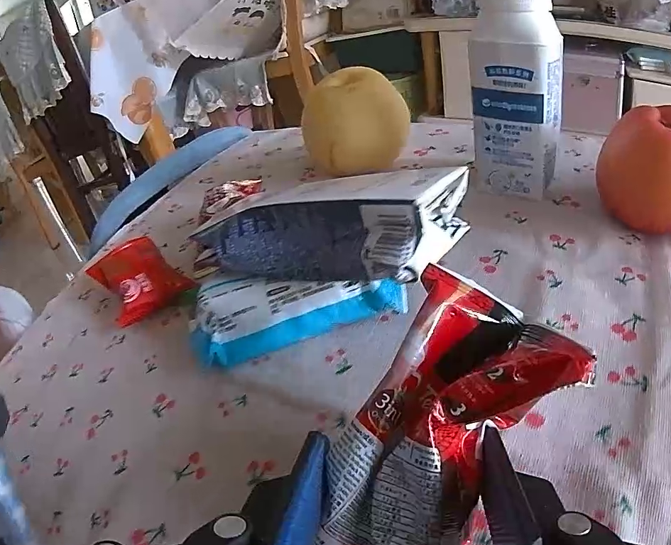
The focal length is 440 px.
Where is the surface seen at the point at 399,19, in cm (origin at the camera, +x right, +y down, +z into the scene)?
(16.8, -82.5, 123.7)

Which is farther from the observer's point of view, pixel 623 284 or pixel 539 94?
pixel 539 94

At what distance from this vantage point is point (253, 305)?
0.186 m

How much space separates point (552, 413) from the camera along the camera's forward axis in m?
0.134

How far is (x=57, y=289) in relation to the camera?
1.431 metres

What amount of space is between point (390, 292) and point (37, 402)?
22.1 cm

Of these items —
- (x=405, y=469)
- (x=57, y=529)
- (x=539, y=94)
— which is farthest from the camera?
(x=539, y=94)

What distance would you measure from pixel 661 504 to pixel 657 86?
1204 mm

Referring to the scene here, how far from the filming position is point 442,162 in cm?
30.4

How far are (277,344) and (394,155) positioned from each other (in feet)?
0.564

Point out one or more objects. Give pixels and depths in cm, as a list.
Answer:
- crumpled red snack wrapper (405, 502): 9.1 cm

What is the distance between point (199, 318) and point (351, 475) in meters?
0.118

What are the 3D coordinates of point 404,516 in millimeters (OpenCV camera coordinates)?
(15, 57, 91)

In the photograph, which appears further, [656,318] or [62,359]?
[62,359]

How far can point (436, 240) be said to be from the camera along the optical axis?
0.521 feet

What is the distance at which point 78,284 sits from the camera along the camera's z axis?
12.23 inches

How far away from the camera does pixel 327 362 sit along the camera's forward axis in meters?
0.182

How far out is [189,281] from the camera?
24.9cm
